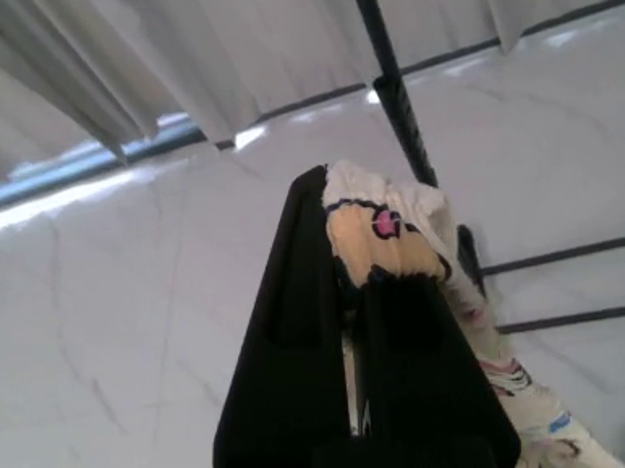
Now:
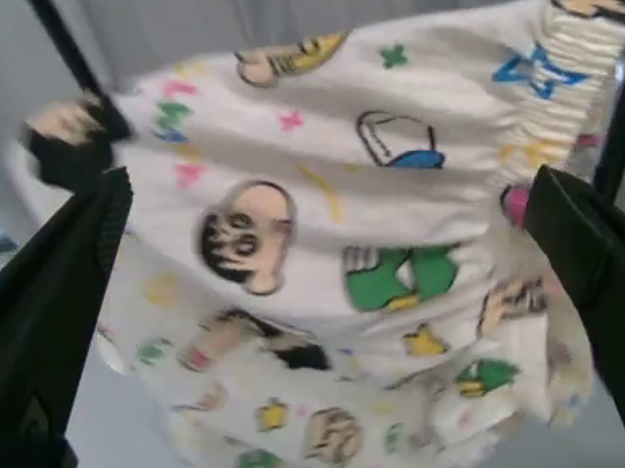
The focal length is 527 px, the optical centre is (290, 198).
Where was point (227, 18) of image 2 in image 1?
out of view
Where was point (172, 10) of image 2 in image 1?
out of view
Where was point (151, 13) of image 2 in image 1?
out of view
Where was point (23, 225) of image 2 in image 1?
[214, 119]
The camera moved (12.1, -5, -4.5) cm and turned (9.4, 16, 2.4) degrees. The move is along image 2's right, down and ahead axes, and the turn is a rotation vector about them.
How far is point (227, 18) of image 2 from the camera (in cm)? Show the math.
Match in image 1: out of view, so can't triangulate
Estimated depth ≈ 143.0 cm
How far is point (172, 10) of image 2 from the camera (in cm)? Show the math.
Match in image 1: out of view, so can't triangulate
Estimated depth ≈ 137.6 cm
